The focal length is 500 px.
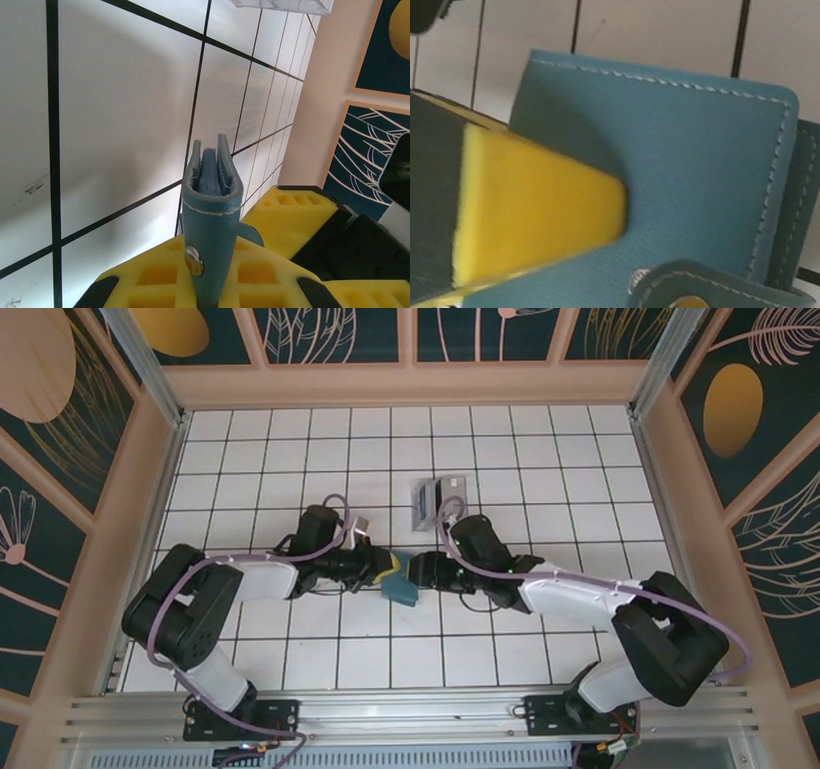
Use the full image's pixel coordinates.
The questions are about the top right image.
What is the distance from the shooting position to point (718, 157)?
0.369 ft

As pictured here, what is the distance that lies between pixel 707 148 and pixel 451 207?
5.8 centimetres

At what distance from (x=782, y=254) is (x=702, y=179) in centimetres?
2.7

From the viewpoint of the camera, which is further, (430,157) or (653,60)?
(653,60)

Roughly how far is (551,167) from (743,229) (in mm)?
46

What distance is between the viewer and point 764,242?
0.108 m

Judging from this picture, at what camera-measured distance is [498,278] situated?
4.37 inches

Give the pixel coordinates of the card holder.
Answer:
[657, 177]

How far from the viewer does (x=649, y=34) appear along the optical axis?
210 mm

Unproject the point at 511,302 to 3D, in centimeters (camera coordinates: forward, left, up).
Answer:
(13.2, 2.6, -3.8)

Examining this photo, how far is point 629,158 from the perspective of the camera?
12.2cm

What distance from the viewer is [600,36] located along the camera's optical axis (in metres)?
0.235

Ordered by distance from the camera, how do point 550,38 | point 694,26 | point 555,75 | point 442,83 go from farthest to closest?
point 442,83, point 550,38, point 694,26, point 555,75

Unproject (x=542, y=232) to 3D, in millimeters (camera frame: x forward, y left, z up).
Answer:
(114, 16, -18)

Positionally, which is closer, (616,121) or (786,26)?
(616,121)

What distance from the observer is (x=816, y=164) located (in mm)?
114

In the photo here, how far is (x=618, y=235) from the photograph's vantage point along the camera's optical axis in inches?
4.79
